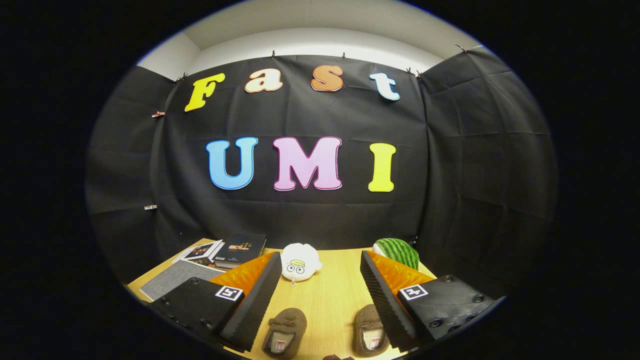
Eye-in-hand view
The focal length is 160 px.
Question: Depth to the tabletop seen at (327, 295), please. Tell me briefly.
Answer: 42.3 centimeters or so.

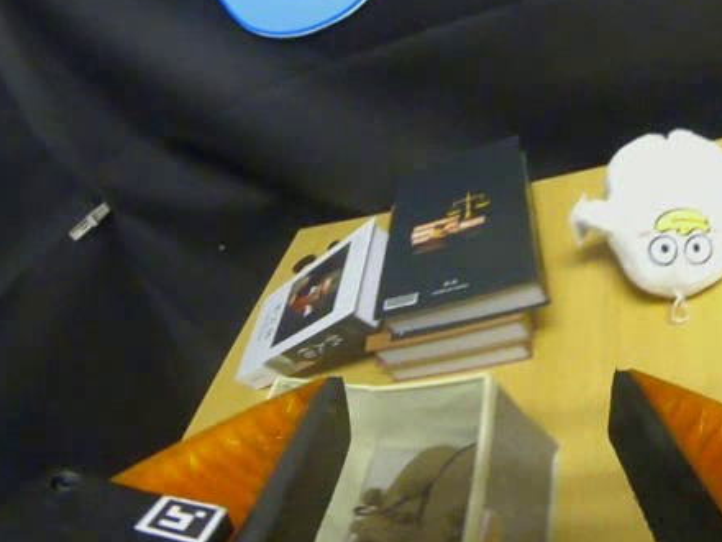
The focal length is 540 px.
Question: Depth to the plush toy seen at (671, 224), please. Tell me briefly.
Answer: 43.3 centimeters or so.

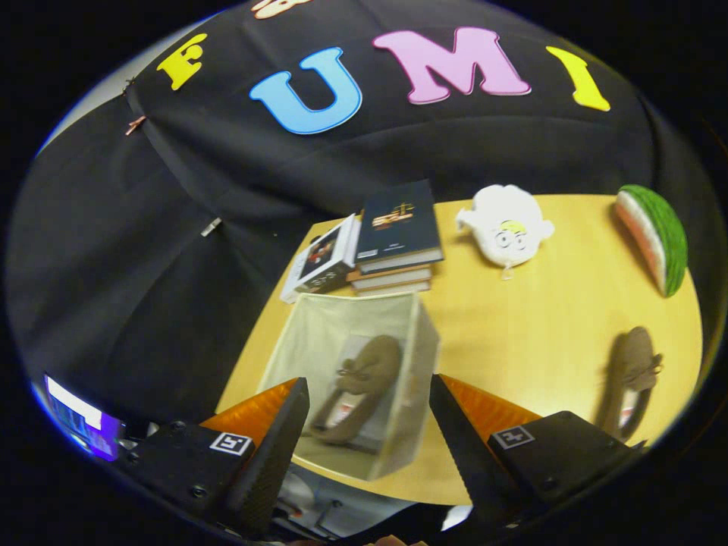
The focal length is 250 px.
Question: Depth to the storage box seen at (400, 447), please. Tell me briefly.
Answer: 21.2 centimeters or so.

